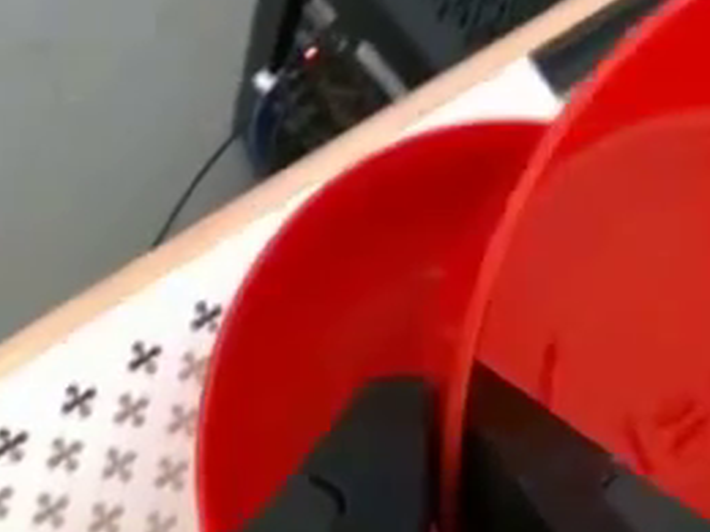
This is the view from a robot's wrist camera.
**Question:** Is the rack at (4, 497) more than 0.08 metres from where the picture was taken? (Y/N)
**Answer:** Y

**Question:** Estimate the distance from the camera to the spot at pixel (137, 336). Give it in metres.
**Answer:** 0.190

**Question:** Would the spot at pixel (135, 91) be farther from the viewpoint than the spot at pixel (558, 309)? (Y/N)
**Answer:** Y

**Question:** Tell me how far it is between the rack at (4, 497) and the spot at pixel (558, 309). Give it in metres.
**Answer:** 0.120

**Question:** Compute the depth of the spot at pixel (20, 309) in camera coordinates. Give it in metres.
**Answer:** 1.139

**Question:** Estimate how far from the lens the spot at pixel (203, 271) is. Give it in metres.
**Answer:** 0.195

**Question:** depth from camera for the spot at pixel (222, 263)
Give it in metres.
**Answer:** 0.197

